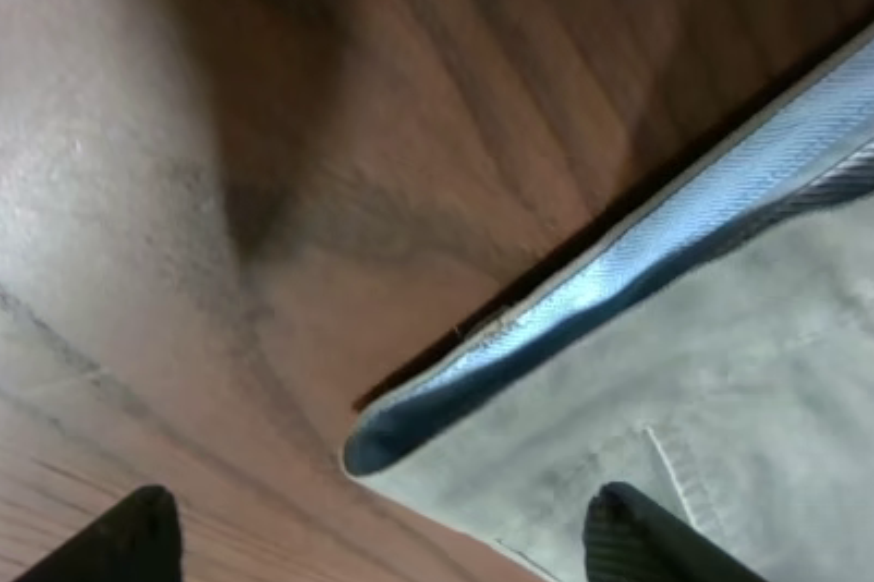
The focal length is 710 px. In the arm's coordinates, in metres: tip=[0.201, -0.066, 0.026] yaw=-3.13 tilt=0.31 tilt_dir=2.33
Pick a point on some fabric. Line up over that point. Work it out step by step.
Fabric: at (827, 399)
Spot straight below the gripper: (332, 323)
Gap right in the image ≈ 0.111 m
Gap up in the image ≈ -0.036 m
Image right, in the arm's axes = (cos(yaw), sin(yaw)) = (cos(-3.13), sin(-3.13)) = (-1.000, -0.012)
Image up, in the arm's axes = (-sin(yaw), cos(yaw)) = (0.012, -1.000)
Move = gap right × image right + gap up × image up = 0.111 × (-1.000, -0.012) + (-0.036) × (0.012, -1.000) = (-0.111, 0.035) m
Target = tip + move = (0.201, -0.066) + (-0.111, 0.035) = (0.090, -0.031) m
Distance to move = √((-0.111)² + 0.035²) = 0.116 m
Lined up already (within 0.02 m)? 0.116 ≥ 0.02, so no
